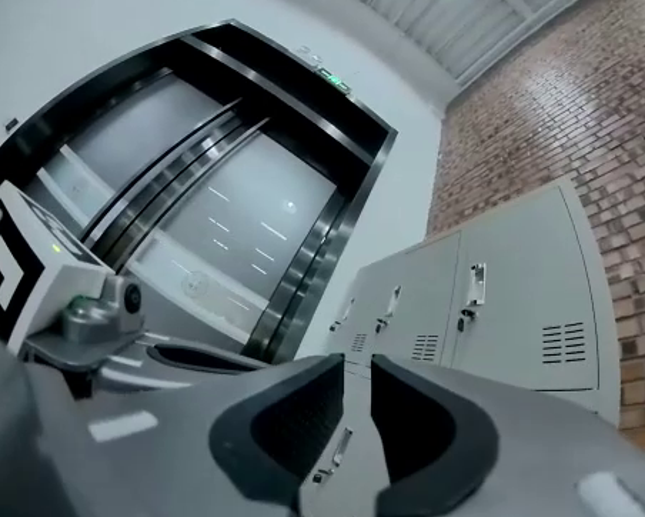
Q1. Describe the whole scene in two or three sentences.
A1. A tilted, wide-angle view looks up at a room with large dark-framed glass doors on the left and a row of pale metal lockers on the right. A brick wall rises behind the lockers towards a pale ceiling. Two dark gripper fingers stick up at the bottom, and a small camera-like device and a white block with black markings sit at the lower left.

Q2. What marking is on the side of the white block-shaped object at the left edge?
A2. It has a bold black geometric pattern on white, like part of a fiducial marker.

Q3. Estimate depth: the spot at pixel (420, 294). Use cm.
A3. 57.0

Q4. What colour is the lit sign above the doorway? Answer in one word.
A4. Green

